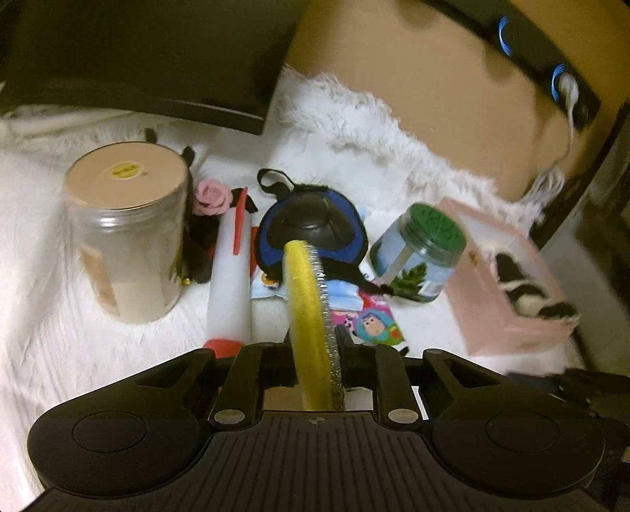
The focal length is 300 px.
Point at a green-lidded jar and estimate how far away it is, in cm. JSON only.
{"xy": [414, 258], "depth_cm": 24.8}
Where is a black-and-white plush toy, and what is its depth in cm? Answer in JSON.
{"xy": [530, 301], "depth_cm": 31.5}
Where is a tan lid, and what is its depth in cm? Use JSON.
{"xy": [125, 175], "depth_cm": 13.0}
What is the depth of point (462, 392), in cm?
6.4
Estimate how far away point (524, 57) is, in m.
0.28
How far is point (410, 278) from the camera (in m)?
0.26
